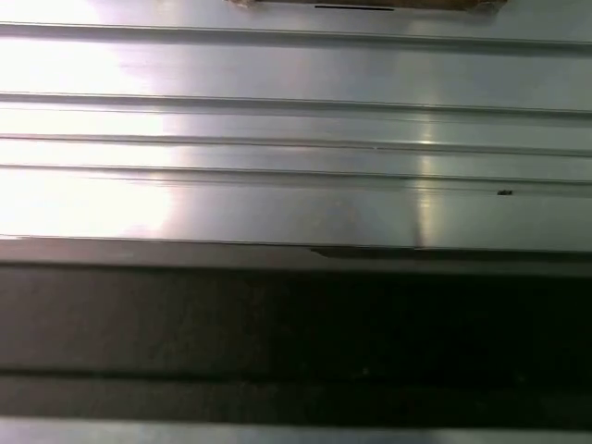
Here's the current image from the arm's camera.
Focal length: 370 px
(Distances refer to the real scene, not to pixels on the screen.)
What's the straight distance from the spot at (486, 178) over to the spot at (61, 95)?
246 millimetres
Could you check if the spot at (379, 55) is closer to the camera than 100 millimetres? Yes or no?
no
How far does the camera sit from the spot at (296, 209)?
215 millimetres
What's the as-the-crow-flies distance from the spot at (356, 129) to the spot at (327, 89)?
27 millimetres
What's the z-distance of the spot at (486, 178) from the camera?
211 millimetres
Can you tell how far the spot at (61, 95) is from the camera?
204 millimetres
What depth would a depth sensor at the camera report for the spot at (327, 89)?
206 millimetres
